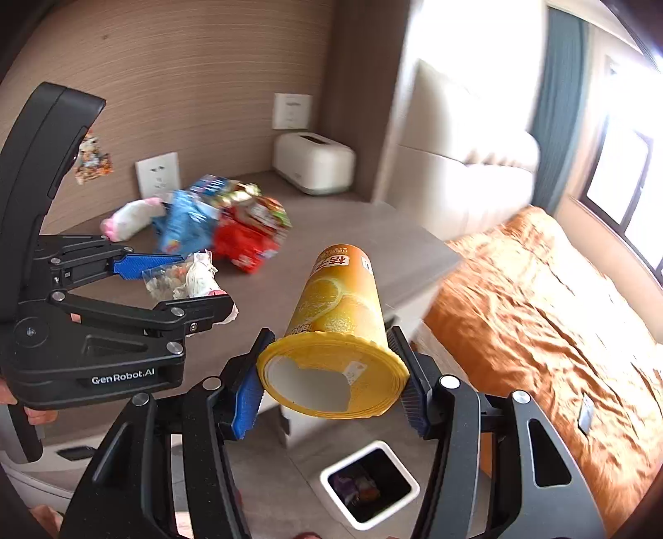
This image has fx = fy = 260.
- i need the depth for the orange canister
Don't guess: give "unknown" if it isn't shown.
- 8.8 cm.
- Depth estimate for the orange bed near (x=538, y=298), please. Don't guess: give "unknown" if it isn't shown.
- 76.1 cm.
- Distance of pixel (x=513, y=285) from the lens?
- 79.1 cm.
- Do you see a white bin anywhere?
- Yes.
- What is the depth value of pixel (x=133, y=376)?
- 6.7 cm.
